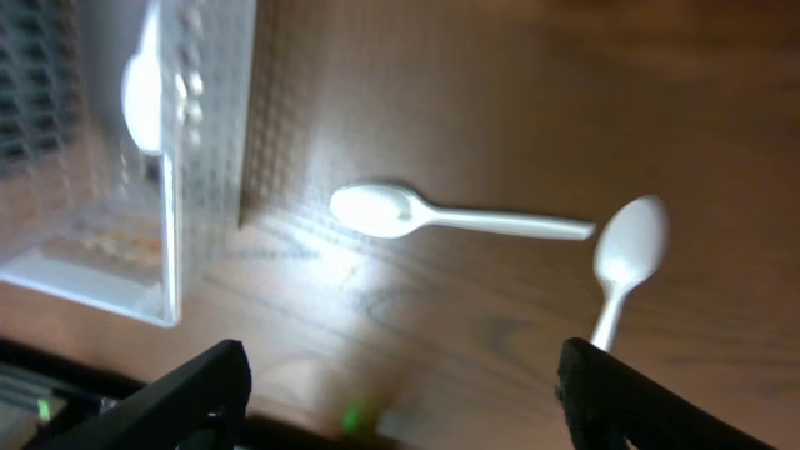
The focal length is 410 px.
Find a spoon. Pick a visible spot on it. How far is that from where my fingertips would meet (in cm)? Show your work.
Where the fingertips would meet: at (395, 372), depth ≈ 9.5 cm
Spoon: at (629, 251), depth ≈ 26.0 cm
Ahead = object depth - fingertip depth = 26.0 - 9.5 = 16.5 cm
Right of the fingertips ≈ 15.0 cm
Down from the fingertips ≈ -1.6 cm
Straight-line distance = √(ahead² + right² + down²) = √(16.5² + 15.0² + (-1.6)²) = 22.4 cm
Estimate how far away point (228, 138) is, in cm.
25.0
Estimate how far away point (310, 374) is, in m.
0.347
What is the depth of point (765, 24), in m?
0.201
